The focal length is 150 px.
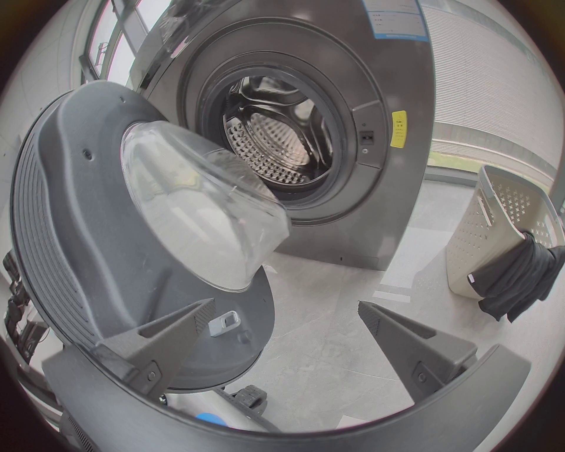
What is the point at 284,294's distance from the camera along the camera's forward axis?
21.83 inches

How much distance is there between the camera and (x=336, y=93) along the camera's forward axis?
159 millimetres

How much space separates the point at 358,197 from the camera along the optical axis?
0.284 metres

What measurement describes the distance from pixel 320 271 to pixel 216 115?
1.917 ft

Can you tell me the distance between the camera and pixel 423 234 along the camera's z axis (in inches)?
19.31

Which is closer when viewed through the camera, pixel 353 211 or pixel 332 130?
pixel 332 130

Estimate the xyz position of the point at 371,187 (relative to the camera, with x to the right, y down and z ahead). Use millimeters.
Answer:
(162, -71, 252)

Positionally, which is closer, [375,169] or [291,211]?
[375,169]

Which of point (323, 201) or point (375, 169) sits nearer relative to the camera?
point (375, 169)

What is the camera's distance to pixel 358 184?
0.261 m

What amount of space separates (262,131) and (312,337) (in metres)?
0.759

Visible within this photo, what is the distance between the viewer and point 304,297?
522 mm

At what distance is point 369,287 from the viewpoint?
18.13 inches

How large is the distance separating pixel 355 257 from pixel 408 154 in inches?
13.79

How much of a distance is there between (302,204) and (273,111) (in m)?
0.376

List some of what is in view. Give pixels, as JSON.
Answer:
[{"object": "black garment", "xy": [515, 283]}, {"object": "cream perforated plastic laundry basket", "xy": [477, 247]}]

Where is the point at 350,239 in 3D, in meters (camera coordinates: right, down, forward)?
(0.185, 0.036, 0.394)

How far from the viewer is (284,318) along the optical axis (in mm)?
496
